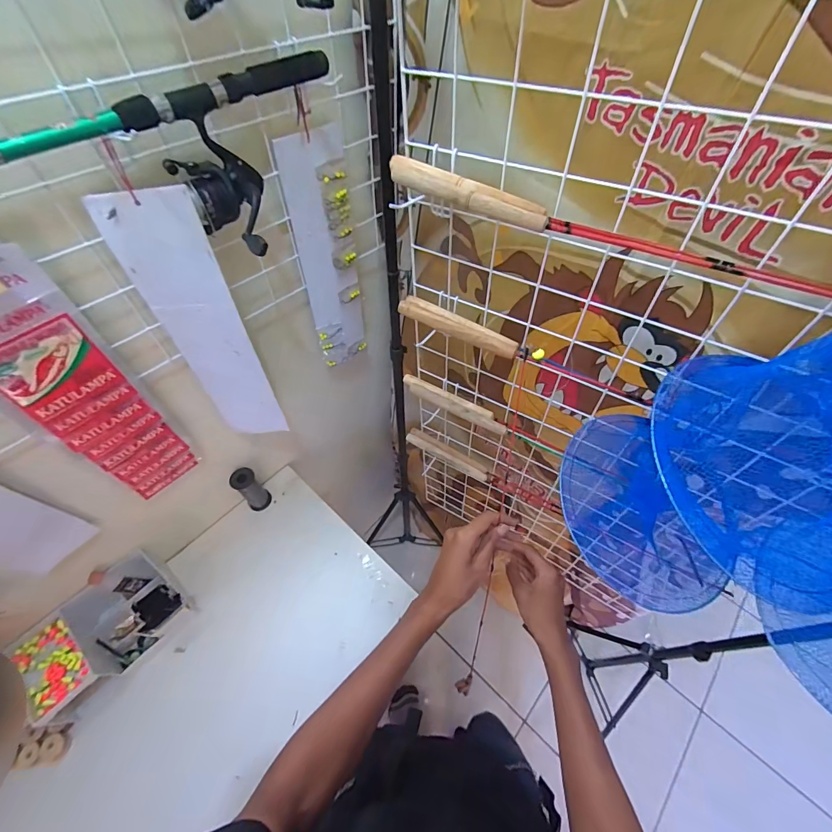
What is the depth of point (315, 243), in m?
0.648
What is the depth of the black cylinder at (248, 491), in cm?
84.3
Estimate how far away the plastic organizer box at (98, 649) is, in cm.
69.0
